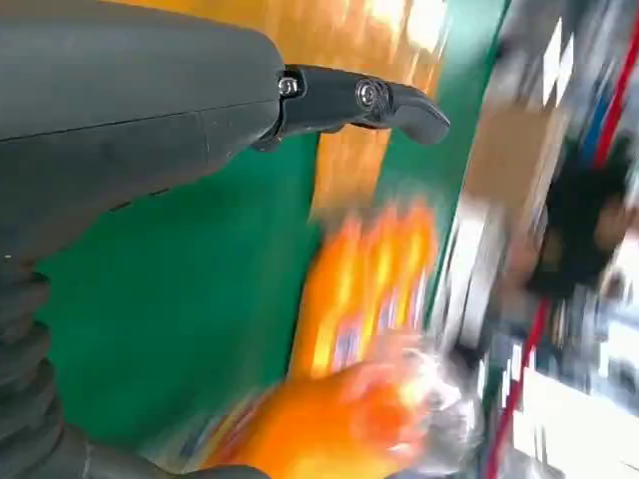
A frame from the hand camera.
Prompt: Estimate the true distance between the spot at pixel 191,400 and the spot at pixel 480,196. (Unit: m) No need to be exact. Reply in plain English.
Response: approx 0.60 m

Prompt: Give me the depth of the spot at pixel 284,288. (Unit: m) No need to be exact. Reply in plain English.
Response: 0.41 m or so.

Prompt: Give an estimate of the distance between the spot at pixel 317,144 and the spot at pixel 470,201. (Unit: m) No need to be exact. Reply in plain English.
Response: Close to 0.48 m.

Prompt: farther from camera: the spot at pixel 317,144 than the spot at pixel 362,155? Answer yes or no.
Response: no

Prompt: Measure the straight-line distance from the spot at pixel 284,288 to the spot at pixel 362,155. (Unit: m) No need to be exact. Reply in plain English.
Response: 0.16 m

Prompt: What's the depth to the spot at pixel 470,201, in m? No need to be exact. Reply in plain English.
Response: I'd estimate 0.77 m.

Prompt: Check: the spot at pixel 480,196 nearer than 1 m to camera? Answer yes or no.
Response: yes

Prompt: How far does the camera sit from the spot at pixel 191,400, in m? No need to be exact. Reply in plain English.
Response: Maybe 0.36 m.

